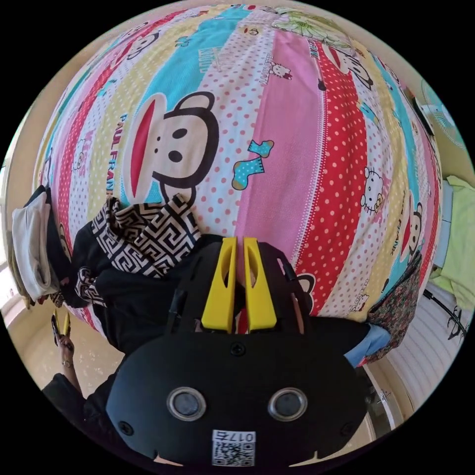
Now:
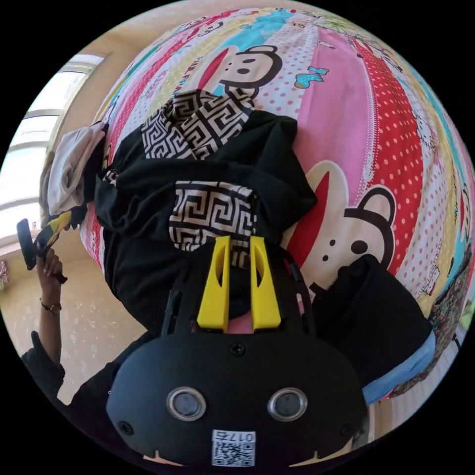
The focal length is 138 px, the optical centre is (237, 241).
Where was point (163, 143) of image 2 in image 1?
[123, 255]
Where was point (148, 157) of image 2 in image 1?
[114, 265]
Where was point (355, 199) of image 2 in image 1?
hidden
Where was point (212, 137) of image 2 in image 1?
[166, 254]
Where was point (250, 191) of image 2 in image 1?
hidden
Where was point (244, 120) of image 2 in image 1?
[190, 243]
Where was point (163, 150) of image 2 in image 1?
[126, 262]
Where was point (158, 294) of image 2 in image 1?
hidden
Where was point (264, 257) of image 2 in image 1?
moved
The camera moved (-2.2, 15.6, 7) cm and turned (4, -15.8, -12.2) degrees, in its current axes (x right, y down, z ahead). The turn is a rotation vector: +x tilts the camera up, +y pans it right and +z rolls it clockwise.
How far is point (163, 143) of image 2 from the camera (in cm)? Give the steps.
In image 1: (123, 255)
Lens distortion: too large to triangulate
Depth ≈ 16.6 cm
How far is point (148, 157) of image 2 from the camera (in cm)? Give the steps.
In image 1: (114, 265)
Lens distortion: too large to triangulate
Depth ≈ 17.8 cm
